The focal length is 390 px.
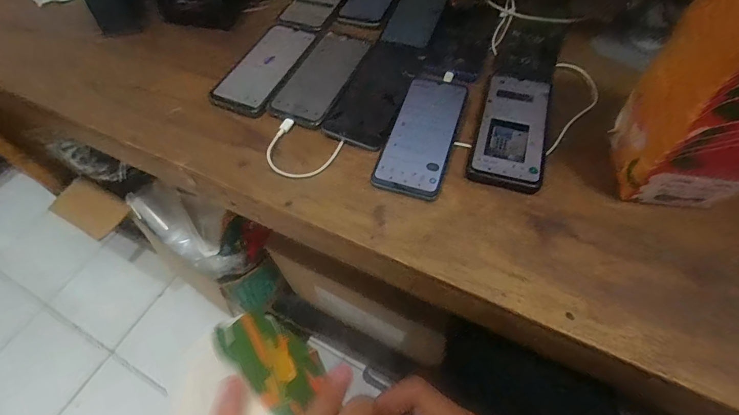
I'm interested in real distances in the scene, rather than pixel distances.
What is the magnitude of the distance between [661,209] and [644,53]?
253 mm

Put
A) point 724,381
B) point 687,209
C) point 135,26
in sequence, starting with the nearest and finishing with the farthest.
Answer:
point 724,381 → point 687,209 → point 135,26

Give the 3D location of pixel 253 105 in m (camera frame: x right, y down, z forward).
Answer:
(-0.149, -0.131, 0.493)

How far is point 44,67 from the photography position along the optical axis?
1.784 feet

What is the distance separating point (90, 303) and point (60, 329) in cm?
10.1

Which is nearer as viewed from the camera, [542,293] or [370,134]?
[542,293]

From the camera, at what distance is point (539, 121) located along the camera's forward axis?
1.474ft

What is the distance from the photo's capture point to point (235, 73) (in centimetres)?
52.4

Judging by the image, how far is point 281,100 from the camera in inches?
19.36

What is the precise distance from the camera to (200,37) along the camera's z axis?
57.4cm

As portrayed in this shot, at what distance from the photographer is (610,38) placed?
1.878 ft

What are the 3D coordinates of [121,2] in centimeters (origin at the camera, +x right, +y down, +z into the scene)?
(-36.6, -30.2, 56.8)

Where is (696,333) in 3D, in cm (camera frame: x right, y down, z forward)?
(27.8, 10.8, 32.8)

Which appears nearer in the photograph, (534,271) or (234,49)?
(534,271)

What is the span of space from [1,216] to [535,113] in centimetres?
177.5

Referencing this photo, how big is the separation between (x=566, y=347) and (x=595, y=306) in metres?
0.045

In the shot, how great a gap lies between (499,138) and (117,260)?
4.294 feet

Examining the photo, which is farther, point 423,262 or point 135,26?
point 135,26

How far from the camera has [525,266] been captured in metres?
0.365

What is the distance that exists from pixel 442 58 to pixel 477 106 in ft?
0.341

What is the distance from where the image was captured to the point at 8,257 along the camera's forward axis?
1.290 m

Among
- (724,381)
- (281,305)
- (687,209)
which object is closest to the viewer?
(724,381)

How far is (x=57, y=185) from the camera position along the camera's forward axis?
1.150 meters
